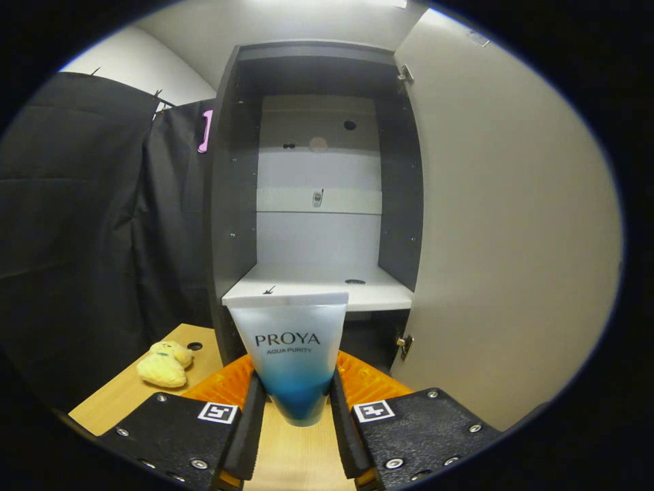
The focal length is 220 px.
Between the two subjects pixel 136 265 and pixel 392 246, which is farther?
pixel 136 265

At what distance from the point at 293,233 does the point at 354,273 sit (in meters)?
0.201

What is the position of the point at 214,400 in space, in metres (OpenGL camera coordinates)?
(-0.049, -0.081, -0.067)

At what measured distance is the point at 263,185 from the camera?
22.37 inches

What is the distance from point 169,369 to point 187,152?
99.6 centimetres

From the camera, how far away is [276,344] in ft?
0.284

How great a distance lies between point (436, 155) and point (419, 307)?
27.8 cm

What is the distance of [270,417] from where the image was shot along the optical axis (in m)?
0.340

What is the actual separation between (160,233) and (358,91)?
3.160ft

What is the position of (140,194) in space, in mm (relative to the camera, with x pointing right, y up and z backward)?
(-829, 285, -724)

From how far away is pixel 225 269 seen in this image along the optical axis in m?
0.358

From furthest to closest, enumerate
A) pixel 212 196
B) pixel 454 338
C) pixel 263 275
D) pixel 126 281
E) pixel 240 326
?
pixel 126 281 → pixel 263 275 → pixel 212 196 → pixel 454 338 → pixel 240 326

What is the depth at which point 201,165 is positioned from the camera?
0.816 m

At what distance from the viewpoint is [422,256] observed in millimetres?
349

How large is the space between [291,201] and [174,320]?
2.615 ft

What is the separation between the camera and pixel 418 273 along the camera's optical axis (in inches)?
14.03

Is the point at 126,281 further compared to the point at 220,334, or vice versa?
the point at 126,281

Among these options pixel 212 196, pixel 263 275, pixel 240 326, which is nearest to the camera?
pixel 240 326

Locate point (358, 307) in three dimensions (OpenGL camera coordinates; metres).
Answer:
(0.051, -0.111, -0.336)

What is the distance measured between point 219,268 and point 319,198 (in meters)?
0.352

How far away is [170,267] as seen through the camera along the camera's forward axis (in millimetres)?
766

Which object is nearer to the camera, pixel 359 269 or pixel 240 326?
pixel 240 326

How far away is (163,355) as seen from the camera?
15.03 inches
